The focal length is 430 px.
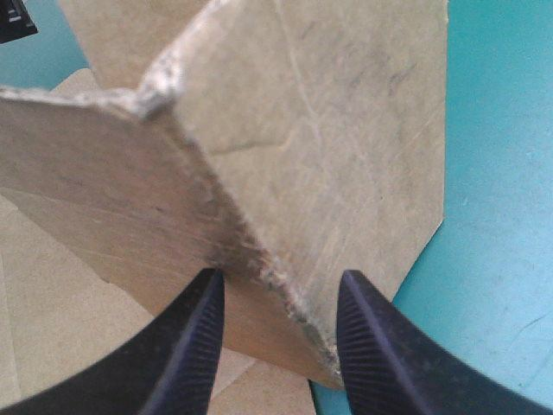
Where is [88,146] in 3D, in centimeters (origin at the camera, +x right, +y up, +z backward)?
(-3.9, 0.9, -9.0)

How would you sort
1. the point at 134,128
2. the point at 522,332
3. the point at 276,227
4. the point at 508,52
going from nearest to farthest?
the point at 134,128 → the point at 276,227 → the point at 522,332 → the point at 508,52

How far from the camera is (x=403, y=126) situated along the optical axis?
0.498 feet

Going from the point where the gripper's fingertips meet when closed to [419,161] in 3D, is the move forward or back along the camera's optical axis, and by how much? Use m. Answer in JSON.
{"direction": "forward", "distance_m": 0.054}

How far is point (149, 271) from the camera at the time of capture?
6.20 inches

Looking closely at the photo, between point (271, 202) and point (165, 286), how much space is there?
86mm

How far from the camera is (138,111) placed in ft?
0.237

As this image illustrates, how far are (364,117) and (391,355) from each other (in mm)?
72

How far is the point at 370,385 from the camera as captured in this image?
0.087 metres

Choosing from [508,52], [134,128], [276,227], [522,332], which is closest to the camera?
[134,128]

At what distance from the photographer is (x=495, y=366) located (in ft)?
0.617

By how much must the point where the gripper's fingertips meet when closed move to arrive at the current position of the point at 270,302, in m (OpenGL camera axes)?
(-0.003, -0.003, -0.009)

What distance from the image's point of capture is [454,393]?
0.215ft

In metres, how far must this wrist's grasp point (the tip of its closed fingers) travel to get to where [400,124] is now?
0.074

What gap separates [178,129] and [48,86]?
0.495 metres

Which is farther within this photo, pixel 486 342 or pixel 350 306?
pixel 486 342

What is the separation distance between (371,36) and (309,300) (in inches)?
3.08

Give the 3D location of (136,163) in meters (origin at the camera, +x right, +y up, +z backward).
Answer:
(-0.029, 0.005, -0.088)

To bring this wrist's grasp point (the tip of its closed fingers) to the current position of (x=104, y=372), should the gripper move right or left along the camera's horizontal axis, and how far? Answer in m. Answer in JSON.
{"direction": "left", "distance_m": 0.029}

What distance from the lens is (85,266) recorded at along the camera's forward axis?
32.0 cm

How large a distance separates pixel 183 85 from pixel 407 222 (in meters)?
0.143

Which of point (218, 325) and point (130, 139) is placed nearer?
point (130, 139)

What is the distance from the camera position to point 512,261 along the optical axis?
20.7 cm

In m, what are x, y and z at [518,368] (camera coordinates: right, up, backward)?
(0.104, -0.078, -0.184)

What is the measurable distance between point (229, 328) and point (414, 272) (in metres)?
0.098

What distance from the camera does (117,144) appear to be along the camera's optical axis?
8.4cm

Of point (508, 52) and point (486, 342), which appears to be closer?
point (486, 342)
